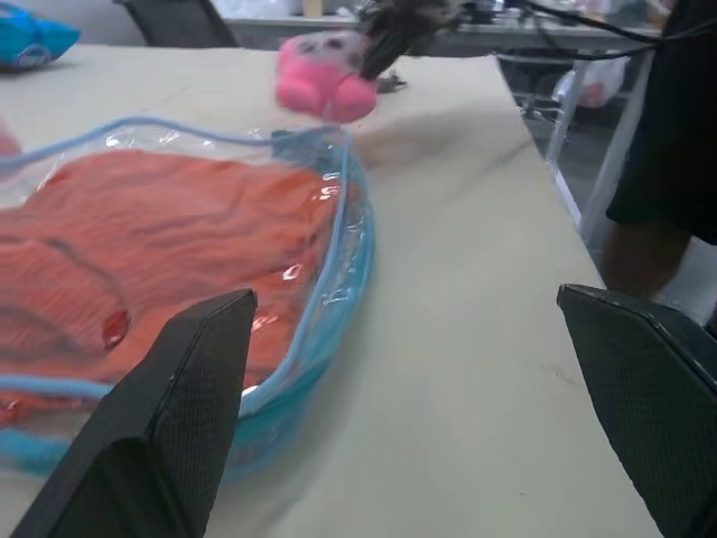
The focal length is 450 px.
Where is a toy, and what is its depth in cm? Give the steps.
Position in the image: (319, 84)
Edge pixels: (326, 33), (326, 120)
Size in the image = 120 - 33 = 87 px
Actual size ≈ 6.4 cm
Depth = focal length * actual size / size in the image = 450 * 6.4 / 87 = 33.1 cm
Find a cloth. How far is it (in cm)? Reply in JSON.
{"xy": [132, 235], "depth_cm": 20.5}
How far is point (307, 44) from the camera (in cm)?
32.6
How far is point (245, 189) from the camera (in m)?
0.246
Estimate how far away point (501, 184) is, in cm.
33.0
